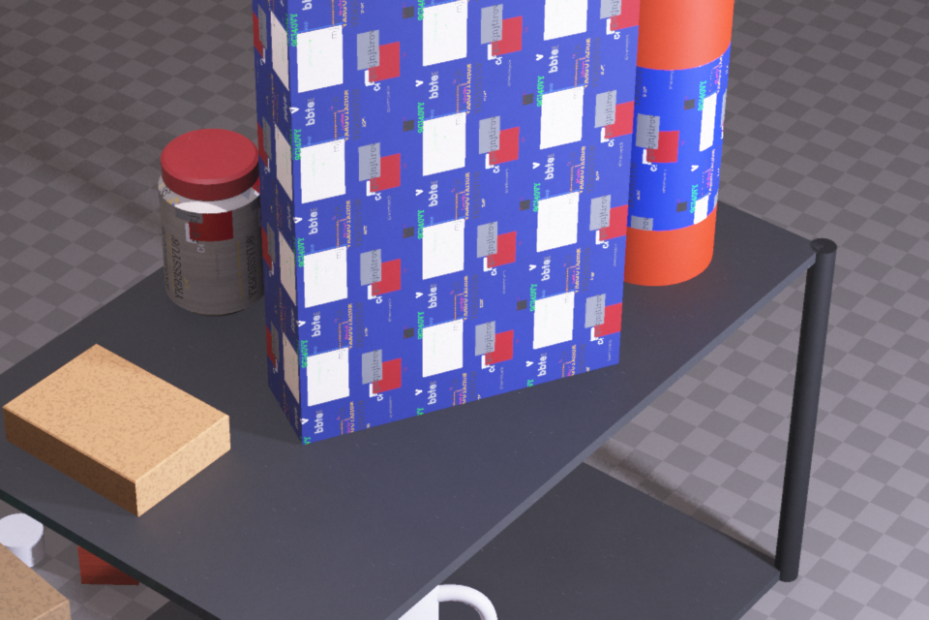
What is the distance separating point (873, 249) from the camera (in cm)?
206.4

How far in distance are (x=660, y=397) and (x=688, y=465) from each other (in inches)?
3.01

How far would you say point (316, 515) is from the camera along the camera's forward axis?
4.609ft

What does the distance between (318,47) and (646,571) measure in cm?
57.7

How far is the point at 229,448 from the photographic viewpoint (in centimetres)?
144.6

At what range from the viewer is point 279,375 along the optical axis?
1462mm

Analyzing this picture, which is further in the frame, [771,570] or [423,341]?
[771,570]

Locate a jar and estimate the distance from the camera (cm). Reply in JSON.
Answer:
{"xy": [211, 222], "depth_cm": 149.5}

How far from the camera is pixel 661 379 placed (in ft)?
4.92

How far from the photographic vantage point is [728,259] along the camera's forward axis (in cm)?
159.4

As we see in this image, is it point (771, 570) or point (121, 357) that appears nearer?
point (121, 357)

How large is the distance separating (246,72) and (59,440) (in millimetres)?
888

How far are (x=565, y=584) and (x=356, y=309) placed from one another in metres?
0.40

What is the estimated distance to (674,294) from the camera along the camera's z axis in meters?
1.56

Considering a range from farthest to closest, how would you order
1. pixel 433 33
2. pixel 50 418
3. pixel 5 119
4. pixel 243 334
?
pixel 5 119 → pixel 243 334 → pixel 50 418 → pixel 433 33

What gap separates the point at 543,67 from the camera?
1.37m

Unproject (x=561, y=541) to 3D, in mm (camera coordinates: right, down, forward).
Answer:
(65, 155, 1780)

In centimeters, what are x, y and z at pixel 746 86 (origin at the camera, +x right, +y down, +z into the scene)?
(24.0, -18.9, 225.1)
